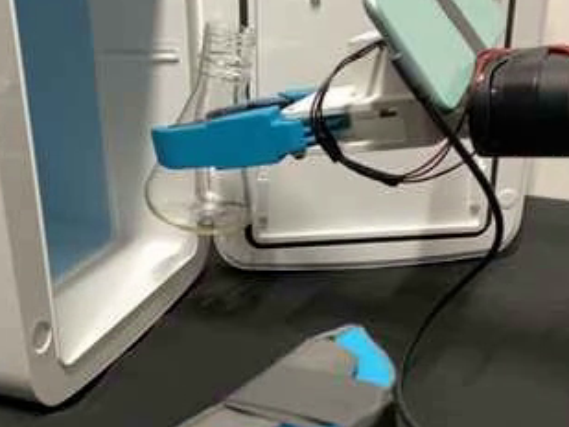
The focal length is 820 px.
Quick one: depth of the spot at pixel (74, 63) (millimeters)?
about 615 millimeters
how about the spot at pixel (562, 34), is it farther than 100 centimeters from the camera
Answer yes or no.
no
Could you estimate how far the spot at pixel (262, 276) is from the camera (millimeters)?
about 676 millimeters
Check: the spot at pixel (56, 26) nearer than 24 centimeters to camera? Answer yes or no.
no
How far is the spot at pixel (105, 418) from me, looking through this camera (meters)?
about 0.479 meters
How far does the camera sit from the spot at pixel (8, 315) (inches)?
about 17.6 inches
